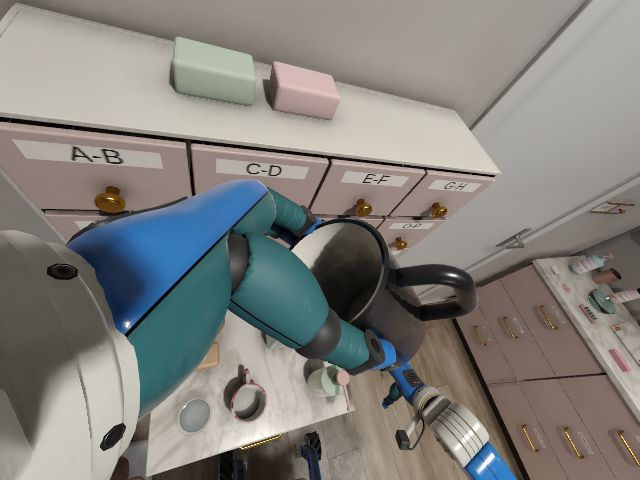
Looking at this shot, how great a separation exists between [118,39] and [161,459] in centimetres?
76.4

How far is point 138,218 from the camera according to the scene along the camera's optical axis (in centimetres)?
6.7

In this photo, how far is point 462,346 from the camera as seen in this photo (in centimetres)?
197.0

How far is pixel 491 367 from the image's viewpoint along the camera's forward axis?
1711 millimetres

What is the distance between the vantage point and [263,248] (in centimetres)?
8.6

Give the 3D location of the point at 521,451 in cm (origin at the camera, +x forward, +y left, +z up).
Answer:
(155.4, -122.0, -128.0)

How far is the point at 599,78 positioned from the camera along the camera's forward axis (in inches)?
18.23

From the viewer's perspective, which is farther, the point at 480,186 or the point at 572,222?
the point at 572,222

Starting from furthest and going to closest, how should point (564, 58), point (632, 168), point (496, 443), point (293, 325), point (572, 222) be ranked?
point (496, 443), point (572, 222), point (632, 168), point (564, 58), point (293, 325)

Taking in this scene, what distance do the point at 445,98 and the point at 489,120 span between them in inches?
4.64

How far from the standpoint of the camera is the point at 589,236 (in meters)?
1.40

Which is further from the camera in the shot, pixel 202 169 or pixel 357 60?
pixel 357 60

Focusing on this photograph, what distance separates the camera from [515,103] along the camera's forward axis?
453mm

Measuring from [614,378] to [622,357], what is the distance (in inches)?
4.67

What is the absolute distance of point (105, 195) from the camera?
223 millimetres

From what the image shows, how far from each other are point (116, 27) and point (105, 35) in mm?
21

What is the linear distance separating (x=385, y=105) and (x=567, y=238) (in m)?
1.55

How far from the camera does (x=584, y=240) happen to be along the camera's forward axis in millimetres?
1453

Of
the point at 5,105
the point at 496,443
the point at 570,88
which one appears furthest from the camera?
the point at 496,443

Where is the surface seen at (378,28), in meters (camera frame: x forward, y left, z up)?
(0.312, -0.071, 0.257)

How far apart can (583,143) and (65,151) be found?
96.1cm

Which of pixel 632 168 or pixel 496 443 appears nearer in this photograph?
pixel 632 168

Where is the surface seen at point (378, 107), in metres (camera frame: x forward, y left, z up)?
(0.356, -0.081, 0.184)
